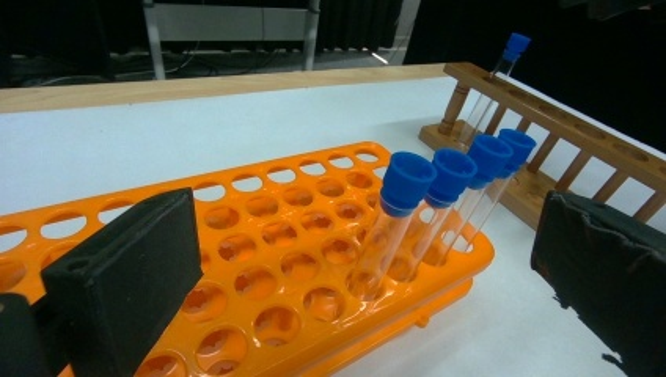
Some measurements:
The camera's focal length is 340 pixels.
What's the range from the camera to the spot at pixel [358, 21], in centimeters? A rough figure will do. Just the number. 236
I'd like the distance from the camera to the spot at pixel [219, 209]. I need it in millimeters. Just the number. 184
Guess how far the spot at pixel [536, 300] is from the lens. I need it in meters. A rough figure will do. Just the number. 0.23
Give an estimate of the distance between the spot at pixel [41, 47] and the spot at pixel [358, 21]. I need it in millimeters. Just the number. 1787
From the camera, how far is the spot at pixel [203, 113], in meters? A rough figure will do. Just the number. 0.35
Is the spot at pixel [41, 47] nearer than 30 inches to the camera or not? Nope
